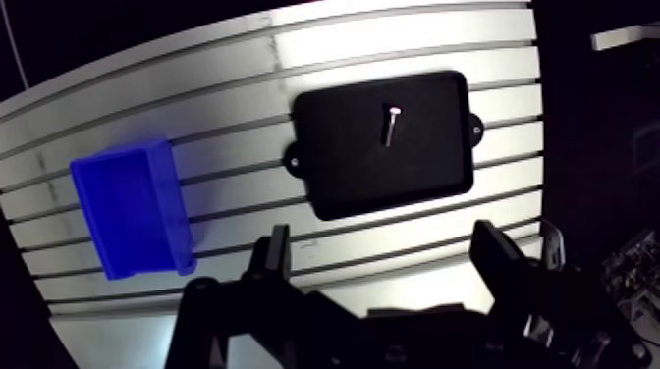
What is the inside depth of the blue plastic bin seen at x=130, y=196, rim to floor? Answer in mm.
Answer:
72
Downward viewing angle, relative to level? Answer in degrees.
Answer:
70
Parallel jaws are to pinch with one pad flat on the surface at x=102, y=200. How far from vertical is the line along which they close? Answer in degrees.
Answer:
88
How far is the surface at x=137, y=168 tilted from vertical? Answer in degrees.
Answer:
90
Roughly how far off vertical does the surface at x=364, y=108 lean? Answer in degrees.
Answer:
89
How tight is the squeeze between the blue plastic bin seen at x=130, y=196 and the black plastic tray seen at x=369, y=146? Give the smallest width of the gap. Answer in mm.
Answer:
126
